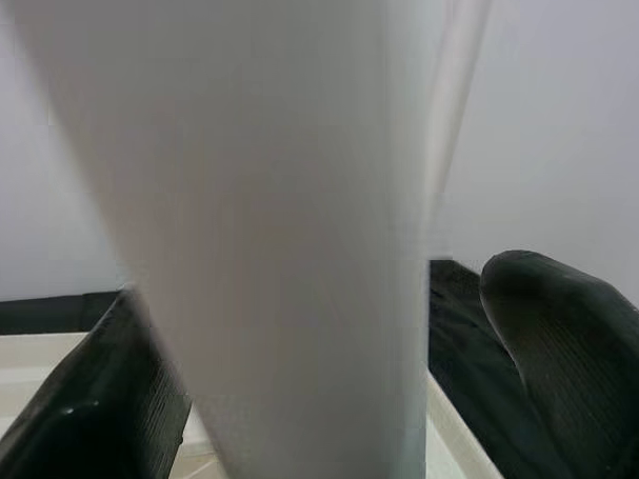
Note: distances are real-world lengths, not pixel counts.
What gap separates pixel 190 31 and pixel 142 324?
0.050m

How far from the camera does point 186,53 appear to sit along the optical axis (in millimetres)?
74

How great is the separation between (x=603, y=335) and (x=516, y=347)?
0.074 ft

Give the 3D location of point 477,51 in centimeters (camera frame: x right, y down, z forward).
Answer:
(20.5, -24.5, 55.0)

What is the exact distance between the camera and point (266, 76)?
0.081 metres

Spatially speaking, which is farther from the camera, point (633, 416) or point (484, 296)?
point (484, 296)

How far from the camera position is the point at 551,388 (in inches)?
2.88

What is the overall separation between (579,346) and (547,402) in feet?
0.044

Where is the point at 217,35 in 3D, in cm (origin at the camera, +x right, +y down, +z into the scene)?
(-1.8, -3.6, 7.5)

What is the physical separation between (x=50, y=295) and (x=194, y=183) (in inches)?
17.04

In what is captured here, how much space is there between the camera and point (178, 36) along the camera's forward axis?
0.073 meters

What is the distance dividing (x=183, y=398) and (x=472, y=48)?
585 mm

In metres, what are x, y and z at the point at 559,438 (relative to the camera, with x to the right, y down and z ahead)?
(0.040, 0.033, 0.070)

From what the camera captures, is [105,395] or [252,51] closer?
[105,395]

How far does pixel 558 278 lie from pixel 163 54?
0.082 meters

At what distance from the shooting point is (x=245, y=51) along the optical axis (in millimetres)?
79

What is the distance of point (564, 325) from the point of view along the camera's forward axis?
7.1 centimetres

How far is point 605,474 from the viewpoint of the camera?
0.061 metres

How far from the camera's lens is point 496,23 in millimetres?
541

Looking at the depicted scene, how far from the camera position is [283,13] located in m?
0.095
